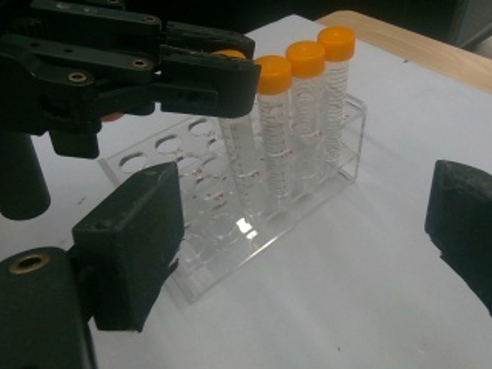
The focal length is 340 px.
Not the length, the width: how wide is the orange cap at pixel (337, 37)? 1.7 cm
